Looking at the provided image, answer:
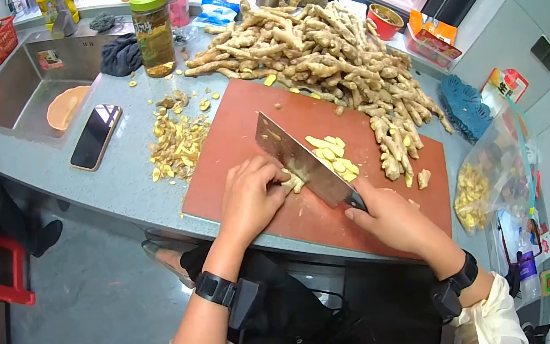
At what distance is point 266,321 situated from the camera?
0.467 meters

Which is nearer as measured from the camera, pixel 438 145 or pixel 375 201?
pixel 375 201

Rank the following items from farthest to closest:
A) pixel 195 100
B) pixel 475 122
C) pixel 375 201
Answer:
pixel 475 122 → pixel 195 100 → pixel 375 201

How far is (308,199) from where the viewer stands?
0.428 meters

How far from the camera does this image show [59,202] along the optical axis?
3.239 ft

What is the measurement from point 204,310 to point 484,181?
2.228 feet

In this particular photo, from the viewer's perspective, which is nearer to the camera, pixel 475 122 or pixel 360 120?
pixel 360 120

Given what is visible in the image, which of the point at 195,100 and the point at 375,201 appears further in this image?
the point at 195,100

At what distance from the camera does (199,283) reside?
0.313 meters

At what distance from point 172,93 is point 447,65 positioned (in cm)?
82.9

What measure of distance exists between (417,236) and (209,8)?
2.268ft

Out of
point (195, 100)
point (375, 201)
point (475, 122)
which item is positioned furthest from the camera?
point (475, 122)

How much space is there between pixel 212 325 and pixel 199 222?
0.543 feet

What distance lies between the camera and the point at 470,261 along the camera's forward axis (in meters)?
0.256

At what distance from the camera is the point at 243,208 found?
348 mm

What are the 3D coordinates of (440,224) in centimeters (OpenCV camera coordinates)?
(35.1, 10.9, 45.5)

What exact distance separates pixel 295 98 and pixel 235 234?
317mm

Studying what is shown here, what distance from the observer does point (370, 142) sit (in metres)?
0.504

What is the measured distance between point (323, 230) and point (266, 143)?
0.171 meters

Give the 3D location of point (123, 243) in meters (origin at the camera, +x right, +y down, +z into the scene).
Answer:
(-0.762, 0.362, 1.100)

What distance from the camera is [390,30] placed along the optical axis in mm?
613

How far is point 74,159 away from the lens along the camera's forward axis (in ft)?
1.267

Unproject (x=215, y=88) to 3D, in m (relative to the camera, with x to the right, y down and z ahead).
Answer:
(-0.125, -0.176, 0.516)
